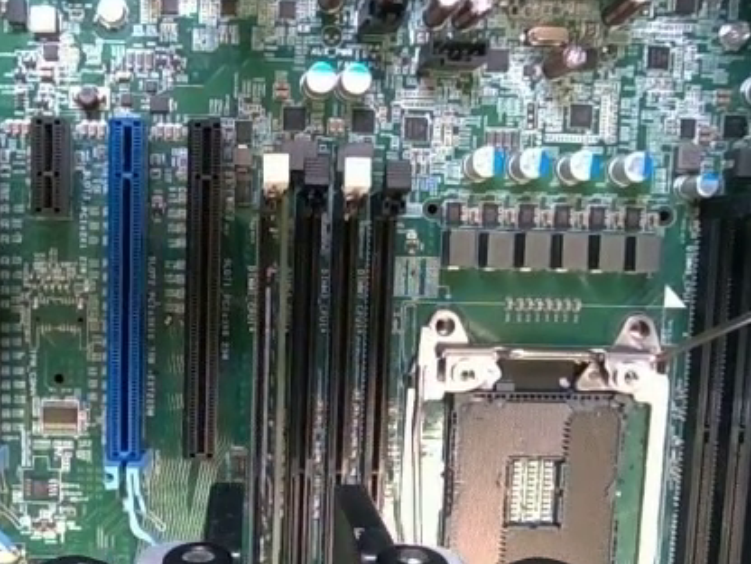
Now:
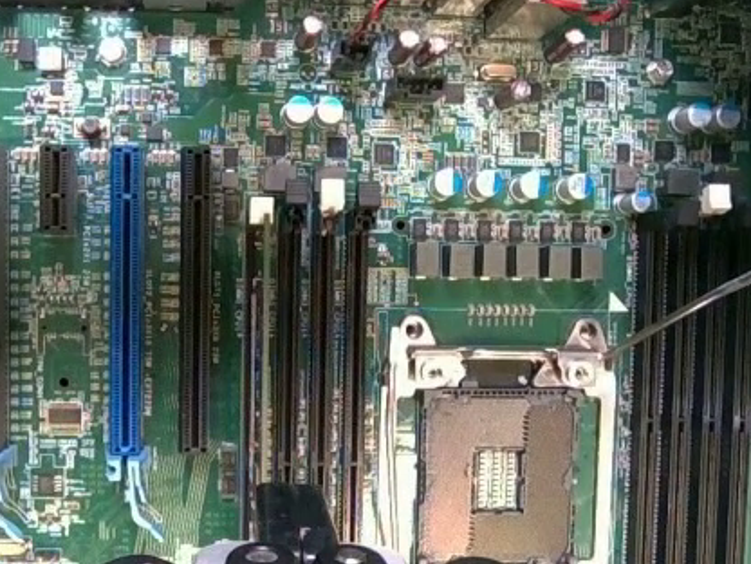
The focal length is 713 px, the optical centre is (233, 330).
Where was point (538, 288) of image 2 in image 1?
[586, 281]
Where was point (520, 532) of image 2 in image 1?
[557, 548]
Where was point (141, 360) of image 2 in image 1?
[143, 356]
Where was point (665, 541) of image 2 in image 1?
[716, 561]
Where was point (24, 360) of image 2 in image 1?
[15, 354]
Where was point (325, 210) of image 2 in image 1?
[349, 192]
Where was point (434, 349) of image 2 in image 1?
[466, 348]
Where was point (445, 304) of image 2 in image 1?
[479, 298]
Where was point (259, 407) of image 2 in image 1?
[272, 409]
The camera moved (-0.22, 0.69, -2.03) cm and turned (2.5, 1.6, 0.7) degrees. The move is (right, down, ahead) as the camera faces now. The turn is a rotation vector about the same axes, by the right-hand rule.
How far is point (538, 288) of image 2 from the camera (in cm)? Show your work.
Same point in image 1: (586, 281)
Lens distortion: small
Corrected for the turn = (586, 281) rotated by (-2.5, -1.6, -0.7) degrees = (560, 309)
Parallax in x = 560 - 538 = 22 px
Pixels from centre = 560 - 233 = 327 px
Depth = (focal length * move right - pixels from centre * move ahead) / parallax = (713 * (-0.22) - 327 * (-2.03)) / 22 = (-156.86 - (-663.81)) / 22 = 506.95 / 22 = 23.0 cm
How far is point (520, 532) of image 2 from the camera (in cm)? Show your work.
Same point in image 1: (557, 548)
Lens distortion: small
Corrected for the turn = (557, 548) rotated by (-2.5, -1.6, -0.7) degrees = (540, 576)
Parallax in y = 576 - 532 = 44 px
Pixels from centre = 576 - 330 = 246 px
Depth = (focal length * move down - pixels from centre * move ahead) / parallax = (713 * 0.69 - 246 * (-2.03)) / 44 = (491.97 - (-499.38)) / 44 = 991.35 / 44 = 22.5 cm
